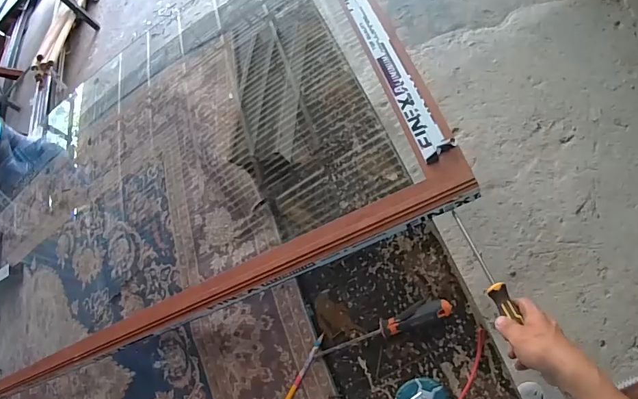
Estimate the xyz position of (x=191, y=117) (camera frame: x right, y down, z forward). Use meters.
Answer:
(-0.281, -0.179, 0.885)

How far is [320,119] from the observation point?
76.4 cm

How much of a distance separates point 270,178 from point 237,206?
85 mm

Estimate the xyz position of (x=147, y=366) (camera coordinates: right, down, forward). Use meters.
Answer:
(-0.349, 0.319, 0.740)

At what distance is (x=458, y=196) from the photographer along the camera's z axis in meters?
0.566

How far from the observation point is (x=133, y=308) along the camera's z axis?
793 millimetres

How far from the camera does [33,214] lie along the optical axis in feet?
3.528

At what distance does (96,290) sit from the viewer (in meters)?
0.858

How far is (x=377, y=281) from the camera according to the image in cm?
64.0

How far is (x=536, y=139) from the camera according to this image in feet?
4.393

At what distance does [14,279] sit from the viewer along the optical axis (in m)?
1.003

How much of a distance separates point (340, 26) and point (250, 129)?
0.284 m

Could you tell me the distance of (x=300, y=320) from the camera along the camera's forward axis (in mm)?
658

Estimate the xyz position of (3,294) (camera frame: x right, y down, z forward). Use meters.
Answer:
(-0.986, 0.268, 1.007)
